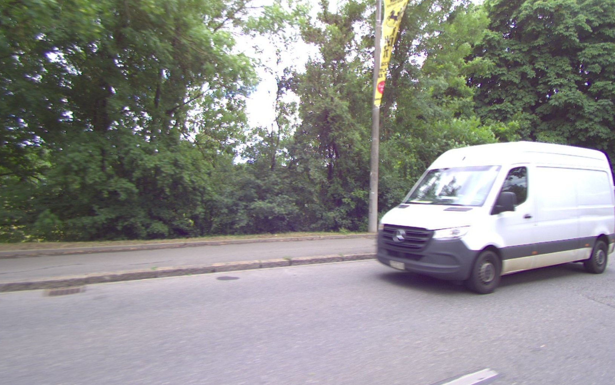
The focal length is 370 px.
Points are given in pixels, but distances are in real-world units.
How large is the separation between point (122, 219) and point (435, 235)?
7798 mm

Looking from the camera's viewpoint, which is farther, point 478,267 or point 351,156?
point 351,156

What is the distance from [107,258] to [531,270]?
27.4ft

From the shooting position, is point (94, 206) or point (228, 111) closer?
point (94, 206)

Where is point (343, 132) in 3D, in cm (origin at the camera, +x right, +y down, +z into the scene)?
(121, -195, 1253)

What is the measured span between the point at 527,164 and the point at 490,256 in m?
1.91

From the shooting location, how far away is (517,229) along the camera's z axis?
258 inches

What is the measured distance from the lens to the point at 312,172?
455 inches

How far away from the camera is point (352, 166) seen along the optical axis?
13.5 m

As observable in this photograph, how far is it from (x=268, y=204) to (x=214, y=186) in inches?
88.5

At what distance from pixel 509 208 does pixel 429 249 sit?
1492 millimetres

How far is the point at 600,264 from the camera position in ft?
27.9

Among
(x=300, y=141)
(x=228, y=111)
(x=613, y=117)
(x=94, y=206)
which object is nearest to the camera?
(x=94, y=206)

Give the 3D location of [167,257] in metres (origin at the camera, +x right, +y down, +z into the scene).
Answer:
(-2.73, 1.21, 7.11)

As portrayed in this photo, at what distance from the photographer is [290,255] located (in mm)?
7957

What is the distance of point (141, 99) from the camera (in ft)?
34.7

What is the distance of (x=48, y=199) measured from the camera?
1014 centimetres

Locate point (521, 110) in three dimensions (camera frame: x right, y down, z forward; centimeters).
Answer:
(1229, -451, 2163)

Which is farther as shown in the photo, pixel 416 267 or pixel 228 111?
pixel 228 111

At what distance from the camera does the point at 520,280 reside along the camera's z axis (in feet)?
22.0

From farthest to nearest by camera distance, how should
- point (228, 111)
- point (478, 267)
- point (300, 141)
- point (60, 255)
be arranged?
point (228, 111)
point (300, 141)
point (60, 255)
point (478, 267)

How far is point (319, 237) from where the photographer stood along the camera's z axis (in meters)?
10.5

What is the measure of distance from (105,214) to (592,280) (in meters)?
11.2
